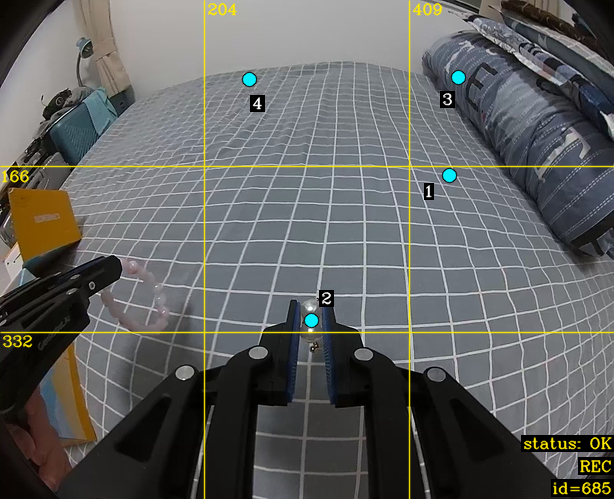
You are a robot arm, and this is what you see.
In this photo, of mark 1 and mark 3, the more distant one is mark 3.
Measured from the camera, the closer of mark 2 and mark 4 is mark 2.
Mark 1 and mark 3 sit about 42 cm from each other.
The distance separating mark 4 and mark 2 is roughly 93 cm.
